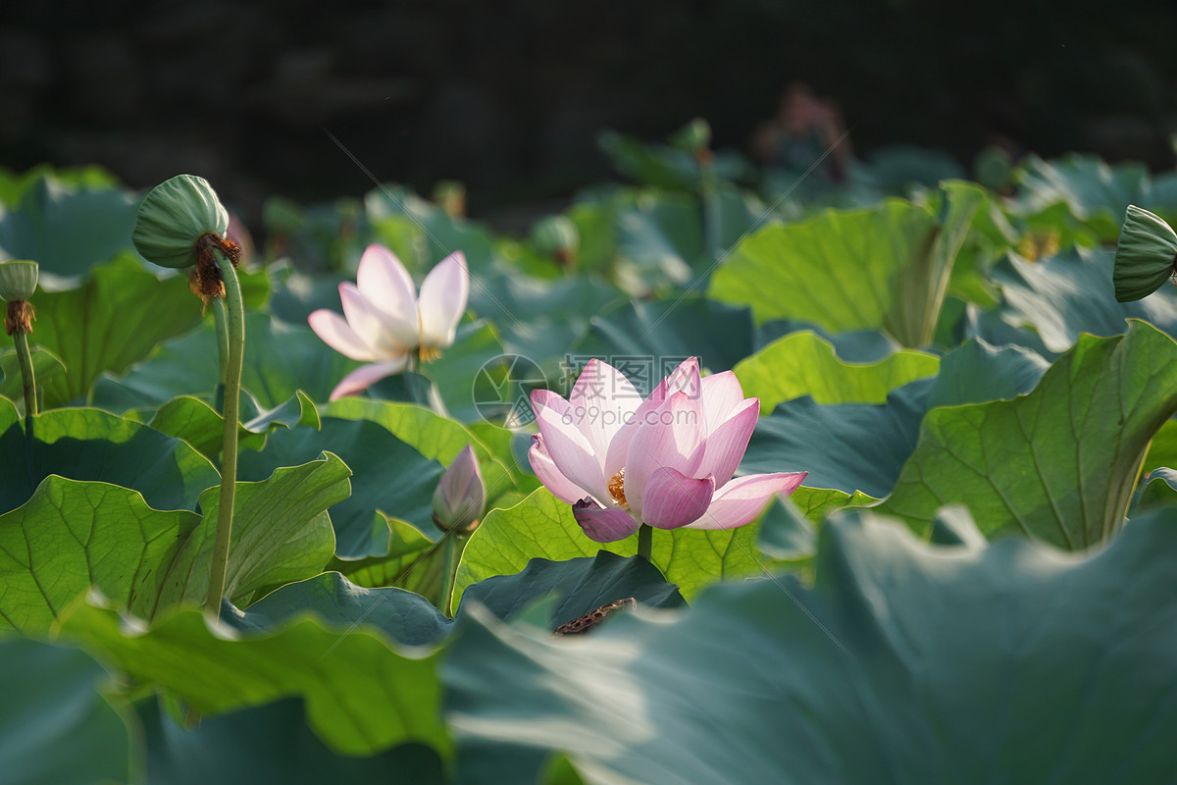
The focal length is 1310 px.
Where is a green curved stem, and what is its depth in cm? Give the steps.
Location: (230, 436)
Edge pixels: (219, 615), (230, 263)
Apparent size = √((230 − 219)² + (615 − 263)²) = 352 px
True size ≈ 24.4 cm
Distance = focal length × true size ÷ apparent size = 1310 × 24.4 ÷ 352 = 90.8 cm
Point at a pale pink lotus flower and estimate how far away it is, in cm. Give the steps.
Location: (652, 452)
Edge pixels: (532, 438), (805, 473)
Apparent size = √((805 − 532)² + (473 − 438)²) = 275 px
True size ≈ 20.1 cm
Distance = focal length × true size ÷ apparent size = 1310 × 20.1 ÷ 275 = 95.7 cm
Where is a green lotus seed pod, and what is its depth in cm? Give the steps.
Location: (178, 220)
Edge pixels: (141, 255), (211, 187)
Apparent size = √((211 − 141)² + (255 − 187)²) = 98 px
True size ≈ 6.7 cm
Distance = focal length × true size ÷ apparent size = 1310 × 6.7 ÷ 98 = 89.6 cm
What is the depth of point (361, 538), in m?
1.217
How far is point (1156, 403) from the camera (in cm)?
98.4
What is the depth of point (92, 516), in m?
0.997
